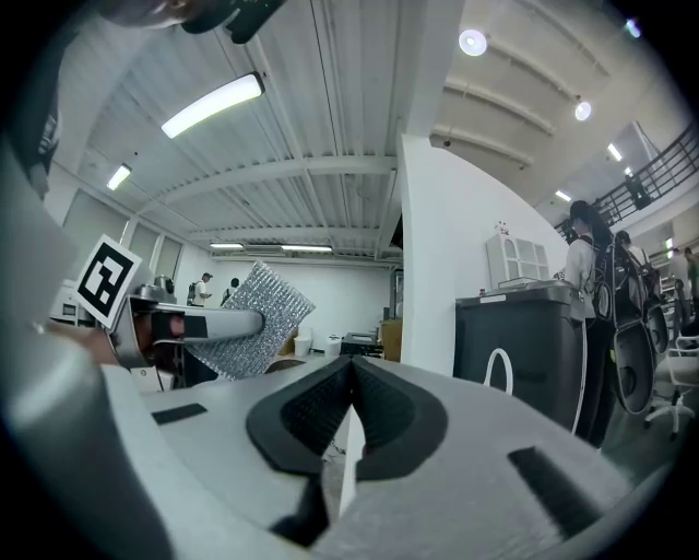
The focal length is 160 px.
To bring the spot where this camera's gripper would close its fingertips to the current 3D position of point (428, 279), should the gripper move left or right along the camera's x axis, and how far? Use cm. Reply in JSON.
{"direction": "right", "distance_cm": 40.5}

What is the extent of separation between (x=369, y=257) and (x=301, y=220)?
202.5 cm

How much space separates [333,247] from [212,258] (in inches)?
159.20

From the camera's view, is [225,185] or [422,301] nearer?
[422,301]

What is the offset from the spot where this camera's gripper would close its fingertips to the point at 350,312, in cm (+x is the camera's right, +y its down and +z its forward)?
(-8.5, 101.3, 419.8)

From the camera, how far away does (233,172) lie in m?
1.761

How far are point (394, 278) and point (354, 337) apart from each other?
1.221m

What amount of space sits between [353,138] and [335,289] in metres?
3.584

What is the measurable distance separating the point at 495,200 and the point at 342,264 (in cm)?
356.7

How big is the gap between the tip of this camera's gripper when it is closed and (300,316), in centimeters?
9.2

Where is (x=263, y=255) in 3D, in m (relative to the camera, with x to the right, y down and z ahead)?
(-2.624, -0.498, 4.429)

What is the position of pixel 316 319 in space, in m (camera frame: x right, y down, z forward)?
(-1.014, 1.292, 4.297)

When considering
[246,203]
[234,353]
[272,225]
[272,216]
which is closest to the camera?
[234,353]

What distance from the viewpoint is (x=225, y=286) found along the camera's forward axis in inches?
163.73

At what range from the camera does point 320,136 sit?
140.7 centimetres

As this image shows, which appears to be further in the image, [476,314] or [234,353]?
[476,314]

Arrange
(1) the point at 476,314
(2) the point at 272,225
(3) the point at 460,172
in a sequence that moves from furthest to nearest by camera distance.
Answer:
1. (2) the point at 272,225
2. (3) the point at 460,172
3. (1) the point at 476,314

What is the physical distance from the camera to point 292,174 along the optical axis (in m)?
1.728

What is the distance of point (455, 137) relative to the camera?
3425 mm

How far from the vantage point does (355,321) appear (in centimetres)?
424.9

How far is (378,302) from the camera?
433.3 centimetres

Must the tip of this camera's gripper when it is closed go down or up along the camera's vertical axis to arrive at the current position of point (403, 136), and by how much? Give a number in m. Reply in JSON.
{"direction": "up", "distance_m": 1.190}

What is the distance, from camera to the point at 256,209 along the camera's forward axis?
277.3cm

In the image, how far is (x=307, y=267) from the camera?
15.211 ft

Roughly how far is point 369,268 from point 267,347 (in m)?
4.451

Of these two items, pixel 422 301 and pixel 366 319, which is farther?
pixel 366 319

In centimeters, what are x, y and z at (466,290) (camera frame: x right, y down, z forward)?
(132.3, 21.0, 168.6)
